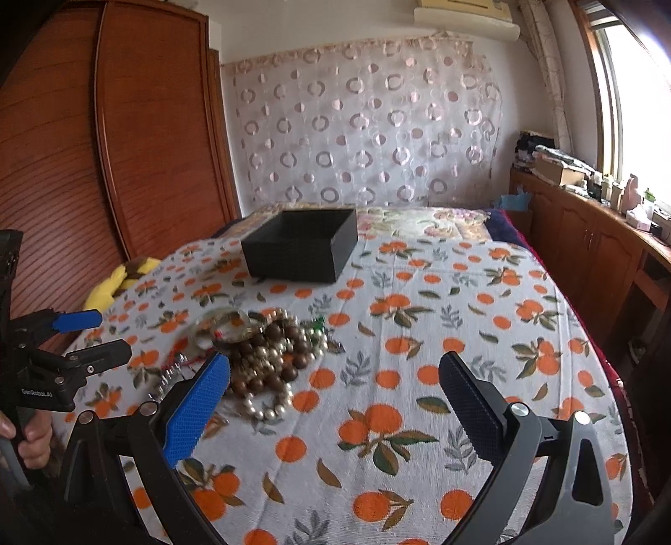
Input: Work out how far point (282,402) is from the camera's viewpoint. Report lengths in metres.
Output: 0.179 m
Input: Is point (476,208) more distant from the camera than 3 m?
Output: no
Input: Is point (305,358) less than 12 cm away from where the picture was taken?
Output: no
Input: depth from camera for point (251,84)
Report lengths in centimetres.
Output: 171.0 cm
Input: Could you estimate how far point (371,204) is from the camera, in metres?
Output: 2.154 m
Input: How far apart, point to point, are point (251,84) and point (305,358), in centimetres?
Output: 246.9 cm
